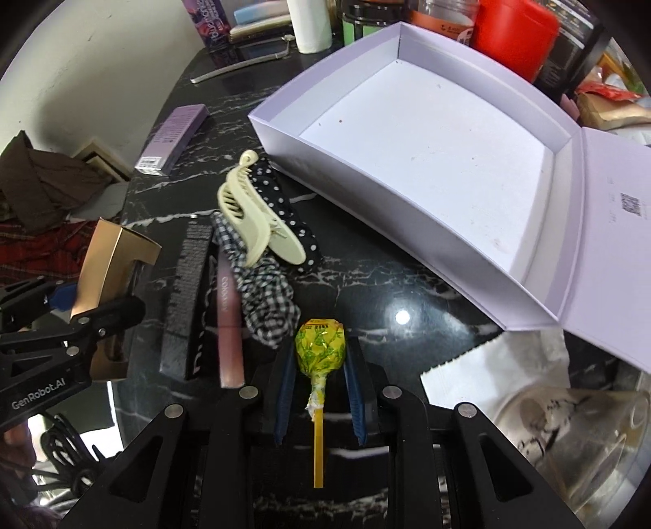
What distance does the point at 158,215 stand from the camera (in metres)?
0.19

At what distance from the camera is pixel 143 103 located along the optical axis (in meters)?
0.38

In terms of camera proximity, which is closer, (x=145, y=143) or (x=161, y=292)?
(x=161, y=292)

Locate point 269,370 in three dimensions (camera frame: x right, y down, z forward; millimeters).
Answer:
(-18, 33, 85)

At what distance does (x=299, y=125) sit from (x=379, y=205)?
105 mm

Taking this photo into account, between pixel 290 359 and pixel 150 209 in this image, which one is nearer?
pixel 290 359

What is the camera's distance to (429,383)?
5.51 inches

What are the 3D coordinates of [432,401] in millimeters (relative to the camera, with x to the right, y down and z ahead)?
(73, 81, 137)

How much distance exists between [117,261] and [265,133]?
0.12 meters

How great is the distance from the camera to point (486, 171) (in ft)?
0.53

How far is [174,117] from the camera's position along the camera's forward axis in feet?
0.66

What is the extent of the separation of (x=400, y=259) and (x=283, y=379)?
0.11 m

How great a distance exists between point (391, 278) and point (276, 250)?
0.07m

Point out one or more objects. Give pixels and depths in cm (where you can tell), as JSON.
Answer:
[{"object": "open white box", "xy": [440, 159], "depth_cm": 16.7}, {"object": "pink tube", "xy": [229, 326], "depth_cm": 15.0}, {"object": "glass jar", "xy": [570, 440]}, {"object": "yellow-green lollipop", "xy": [320, 340], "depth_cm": 10.1}, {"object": "black carton", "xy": [187, 297], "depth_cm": 15.1}, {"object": "cream hair clip", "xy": [256, 220], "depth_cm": 12.8}]

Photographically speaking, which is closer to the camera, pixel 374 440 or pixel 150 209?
pixel 374 440

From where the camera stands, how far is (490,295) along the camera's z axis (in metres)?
0.12

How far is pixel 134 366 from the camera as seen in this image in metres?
0.17

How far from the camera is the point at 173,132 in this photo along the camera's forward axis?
19.5 cm
